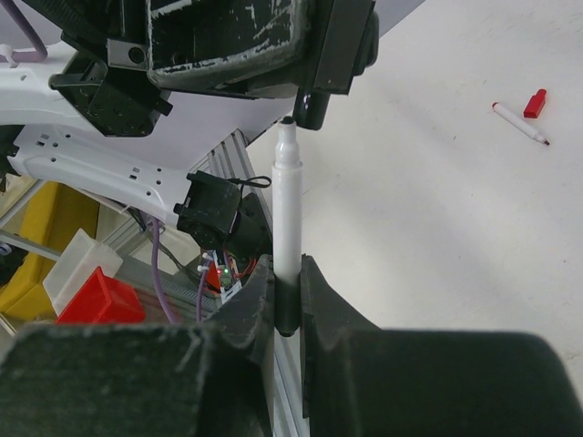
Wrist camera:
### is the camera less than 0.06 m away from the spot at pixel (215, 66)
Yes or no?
no

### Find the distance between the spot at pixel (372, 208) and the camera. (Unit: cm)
46.5 cm

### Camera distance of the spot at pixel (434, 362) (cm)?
3.2 cm

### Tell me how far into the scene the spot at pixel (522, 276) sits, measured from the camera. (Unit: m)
0.329 m

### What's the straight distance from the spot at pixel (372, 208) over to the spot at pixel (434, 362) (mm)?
443 mm

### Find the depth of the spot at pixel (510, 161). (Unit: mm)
388 mm

